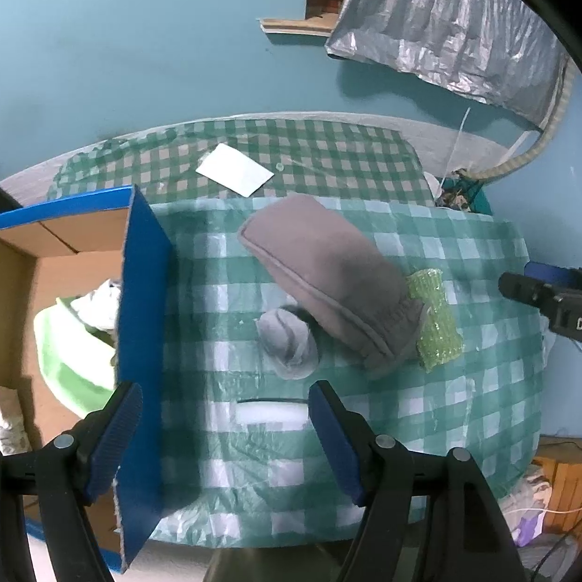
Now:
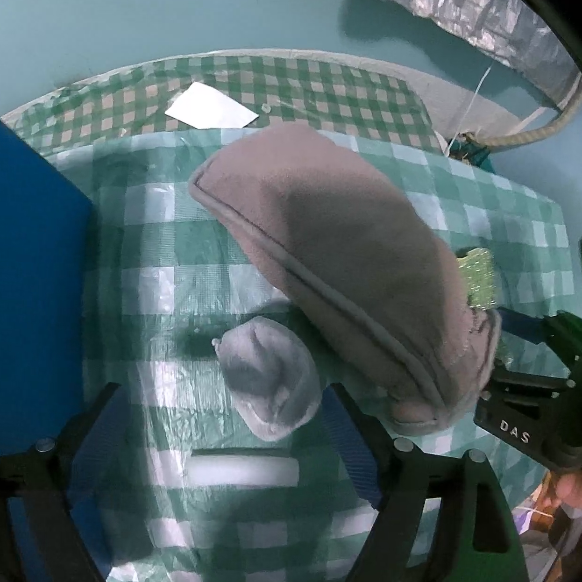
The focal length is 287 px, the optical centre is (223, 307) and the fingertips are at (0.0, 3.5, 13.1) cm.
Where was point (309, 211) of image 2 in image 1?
[308, 251]
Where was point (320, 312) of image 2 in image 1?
[315, 307]
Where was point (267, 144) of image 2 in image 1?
[284, 209]
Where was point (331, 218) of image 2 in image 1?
[320, 254]
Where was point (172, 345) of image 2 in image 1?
[226, 331]
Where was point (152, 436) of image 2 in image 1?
[211, 391]
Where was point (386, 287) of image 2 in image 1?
[352, 290]
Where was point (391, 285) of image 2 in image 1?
[354, 287]
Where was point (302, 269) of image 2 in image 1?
[305, 283]
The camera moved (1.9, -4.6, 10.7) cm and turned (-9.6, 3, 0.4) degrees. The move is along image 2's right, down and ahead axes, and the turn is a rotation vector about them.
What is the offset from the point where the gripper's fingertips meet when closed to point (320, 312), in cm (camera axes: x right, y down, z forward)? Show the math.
Match in image 1: (315, 307)
Lens distortion: small
Corrected for the turn = (315, 307) rotated by (9.6, -3, -0.4) degrees = (300, 258)
Parallax in y = 258 − 312 = -54 px
Pixels from centre = 258 − 307 = -49 px
Depth = (focal length × move down − pixels from centre × move ahead) / parallax = (287 × (-4.6) − (-49) × 10.7) / (-54) = (-1320.2 − (-524.3)) / (-54) = -795.9 / (-54) = 14.7 cm
Right of the camera ≈ 5.2 cm
Down from the camera ≈ 0.3 cm
Offset = (right, down, depth) − fingertips = (5.2, 0.3, 14.7) − (0.0, 3.5, 13.1) = (5.2, -3.2, 1.6) cm
Between the fingers? no
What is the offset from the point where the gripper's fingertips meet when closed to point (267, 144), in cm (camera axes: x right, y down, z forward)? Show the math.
Match in image 1: (284, 209)
Lens distortion: too large to triangulate
Estimated depth ≈ 15.4 cm
Right of the camera ≈ 2.7 cm
Down from the camera ≈ -10.0 cm
Offset = (right, down, depth) − fingertips = (2.7, -10.0, 15.4) − (0.0, 3.5, 13.1) = (2.7, -13.5, 2.3) cm
Between the fingers? no
